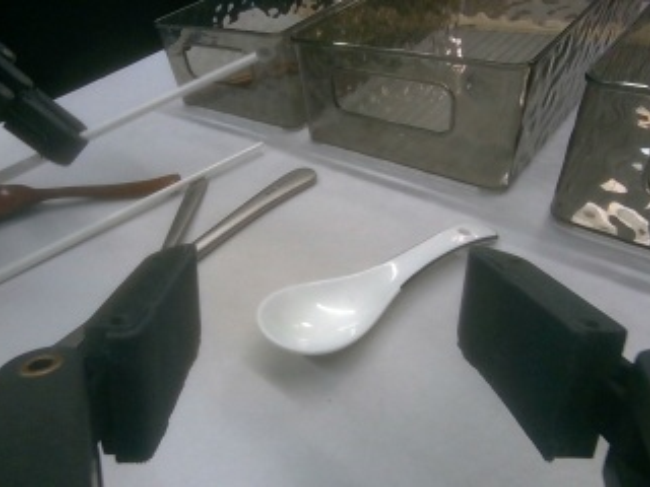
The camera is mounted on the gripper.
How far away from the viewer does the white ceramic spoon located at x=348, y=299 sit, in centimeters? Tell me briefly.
From the lens, the white ceramic spoon located at x=348, y=299 is about 20.6 cm away.
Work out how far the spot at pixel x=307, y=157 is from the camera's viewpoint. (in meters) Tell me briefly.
The spot at pixel x=307, y=157 is at a depth of 0.322 m.
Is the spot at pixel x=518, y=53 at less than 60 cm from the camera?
yes
